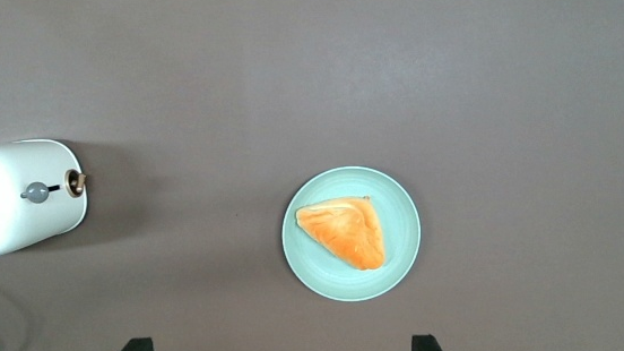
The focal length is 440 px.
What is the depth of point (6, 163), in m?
0.487
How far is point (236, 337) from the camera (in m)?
0.667
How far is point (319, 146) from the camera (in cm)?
63.3
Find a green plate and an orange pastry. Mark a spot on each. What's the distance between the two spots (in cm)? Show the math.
Green plate: at (321, 272), depth ≈ 64.4 cm
Orange pastry: at (344, 224), depth ≈ 60.5 cm
Difference in the image plane ≈ 8.0 cm
Depth difference = 64.4 - 60.5 = 3.9 cm
Straight-line distance = √(difference in the image plane² + depth difference²) = √(8.0² + 3.9²) = 8.9 cm
